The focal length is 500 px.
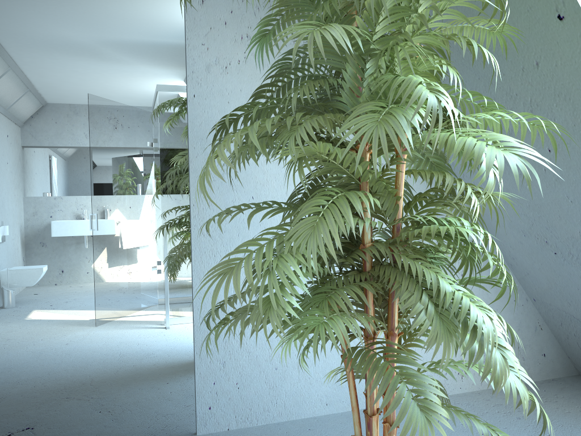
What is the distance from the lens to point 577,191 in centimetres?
201

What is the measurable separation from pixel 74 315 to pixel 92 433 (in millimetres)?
519

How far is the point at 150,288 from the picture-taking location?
2.24 metres

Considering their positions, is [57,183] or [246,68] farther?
[246,68]

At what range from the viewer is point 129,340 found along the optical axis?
2.21 m

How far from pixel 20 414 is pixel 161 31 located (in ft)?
5.70

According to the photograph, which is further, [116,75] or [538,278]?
[538,278]

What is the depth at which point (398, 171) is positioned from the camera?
1.30 m

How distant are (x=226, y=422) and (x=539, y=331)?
1833 millimetres

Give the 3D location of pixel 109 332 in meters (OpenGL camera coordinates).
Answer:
(-0.79, -0.50, -2.19)

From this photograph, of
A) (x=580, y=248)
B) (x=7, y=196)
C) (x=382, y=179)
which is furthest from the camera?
(x=580, y=248)

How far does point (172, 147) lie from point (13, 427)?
134 centimetres

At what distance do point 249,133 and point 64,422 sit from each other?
1.70 m

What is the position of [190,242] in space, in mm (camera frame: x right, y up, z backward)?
(-455, -112, -2286)

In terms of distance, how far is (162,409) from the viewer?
226 cm

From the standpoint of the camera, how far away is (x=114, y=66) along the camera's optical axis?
2.17 meters

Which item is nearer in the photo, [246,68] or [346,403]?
[246,68]

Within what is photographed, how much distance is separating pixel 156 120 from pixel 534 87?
1536 mm

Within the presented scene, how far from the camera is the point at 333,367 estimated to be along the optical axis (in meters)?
2.49

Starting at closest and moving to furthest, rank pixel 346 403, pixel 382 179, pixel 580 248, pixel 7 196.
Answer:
pixel 382 179 → pixel 7 196 → pixel 580 248 → pixel 346 403

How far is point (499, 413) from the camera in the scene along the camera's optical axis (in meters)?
2.46

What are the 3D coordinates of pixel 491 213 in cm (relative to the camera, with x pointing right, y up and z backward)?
(60, 1, -150)

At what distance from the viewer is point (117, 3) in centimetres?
217
